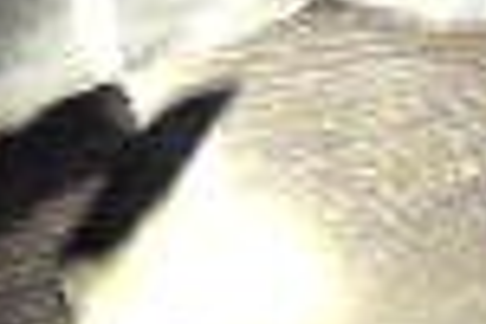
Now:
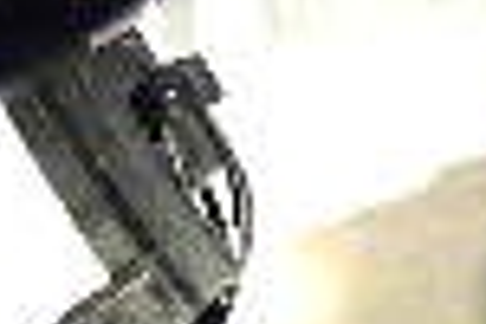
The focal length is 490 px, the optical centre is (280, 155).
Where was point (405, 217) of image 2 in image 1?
out of view
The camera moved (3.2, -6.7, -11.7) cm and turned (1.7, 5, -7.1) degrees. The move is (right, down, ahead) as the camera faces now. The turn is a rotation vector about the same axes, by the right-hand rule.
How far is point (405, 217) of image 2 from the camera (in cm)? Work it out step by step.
Match in image 1: out of view, so can't triangulate
Depth ≈ 27.3 cm
